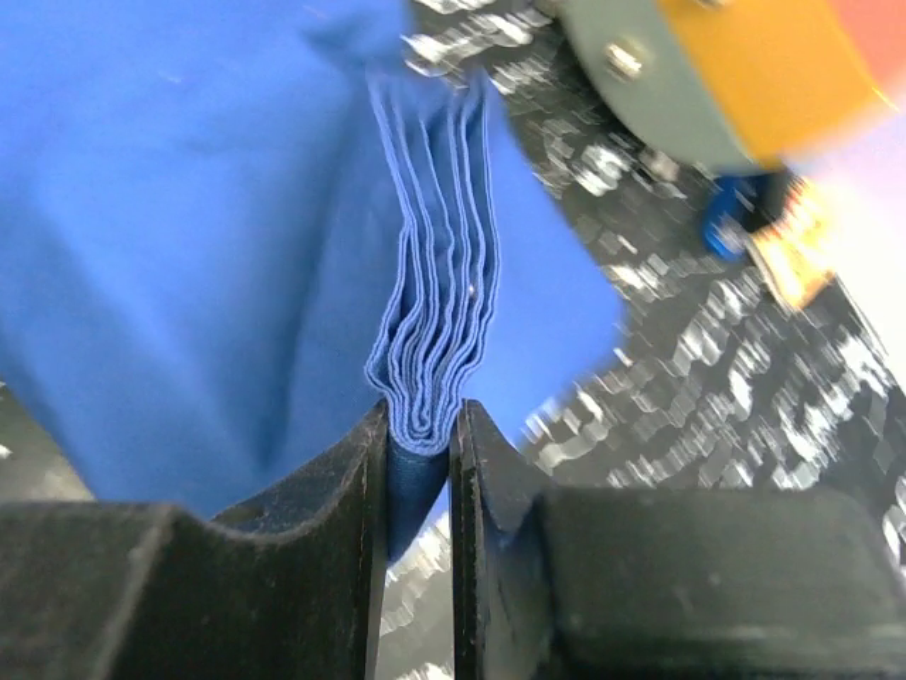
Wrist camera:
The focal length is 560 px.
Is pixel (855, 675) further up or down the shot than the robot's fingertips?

down

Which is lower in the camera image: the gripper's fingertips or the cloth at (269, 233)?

the gripper's fingertips

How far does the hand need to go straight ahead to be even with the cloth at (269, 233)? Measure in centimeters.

14 cm

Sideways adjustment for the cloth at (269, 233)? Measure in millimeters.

82 mm left

